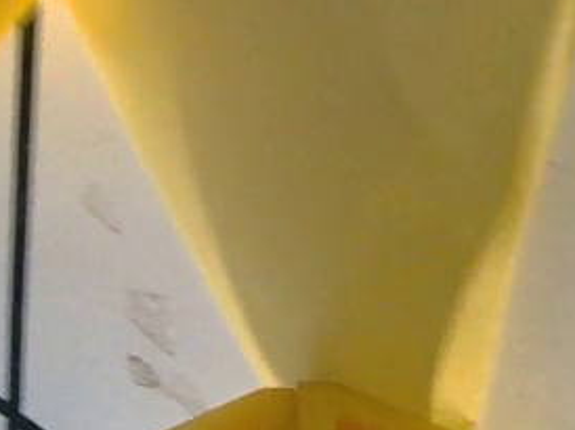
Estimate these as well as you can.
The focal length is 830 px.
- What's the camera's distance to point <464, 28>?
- Roughly 77 mm.
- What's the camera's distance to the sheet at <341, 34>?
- Roughly 85 mm.
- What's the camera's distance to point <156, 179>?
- Roughly 108 mm.
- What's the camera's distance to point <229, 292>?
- Roughly 108 mm.
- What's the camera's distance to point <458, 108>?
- Roughly 81 mm.
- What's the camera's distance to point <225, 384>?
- Roughly 115 mm.
